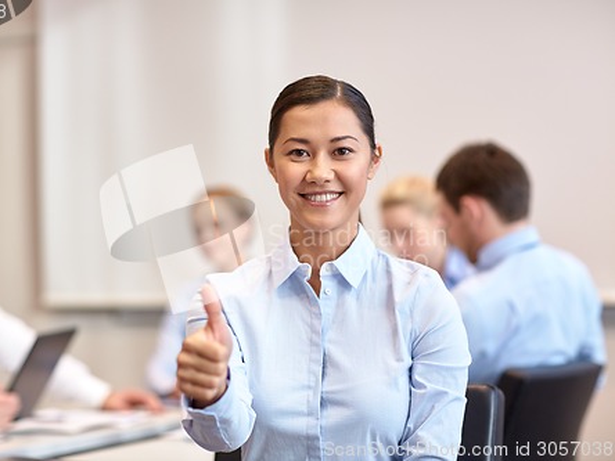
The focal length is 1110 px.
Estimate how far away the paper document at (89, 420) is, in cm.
288.9
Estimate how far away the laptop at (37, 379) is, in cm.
278.7
